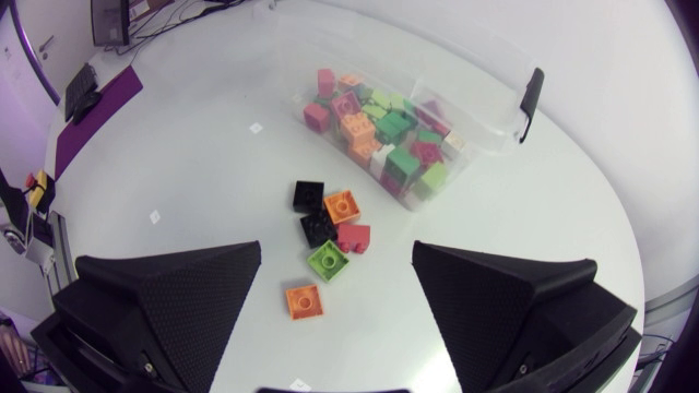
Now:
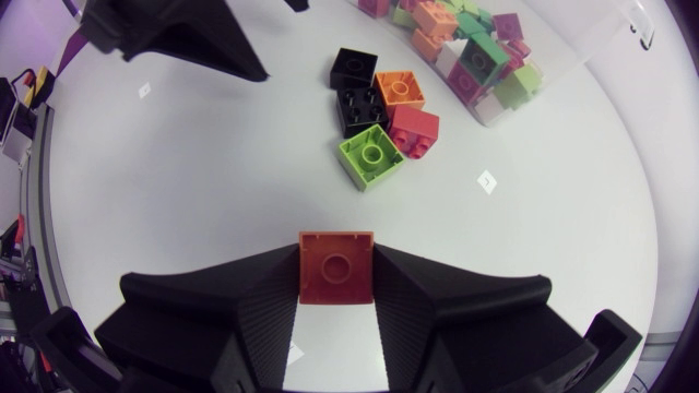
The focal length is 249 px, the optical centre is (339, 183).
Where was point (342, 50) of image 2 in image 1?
[298, 183]
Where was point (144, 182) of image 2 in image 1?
hidden
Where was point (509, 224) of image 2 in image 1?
hidden
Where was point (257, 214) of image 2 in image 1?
[263, 308]
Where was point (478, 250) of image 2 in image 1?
[419, 303]
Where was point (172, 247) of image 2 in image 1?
hidden
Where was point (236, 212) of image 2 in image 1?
[249, 308]
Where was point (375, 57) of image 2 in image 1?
[322, 184]
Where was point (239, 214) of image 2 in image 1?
[252, 309]
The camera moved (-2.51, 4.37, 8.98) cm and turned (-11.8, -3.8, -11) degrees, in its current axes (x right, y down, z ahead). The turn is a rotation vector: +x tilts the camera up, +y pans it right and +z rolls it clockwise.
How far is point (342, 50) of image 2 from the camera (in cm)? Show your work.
In image 1: (298, 183)
Lens distortion: too large to triangulate
Depth ≈ 18.2 cm
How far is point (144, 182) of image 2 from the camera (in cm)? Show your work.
In image 1: hidden, so can't triangulate
Depth ≈ 16.6 cm
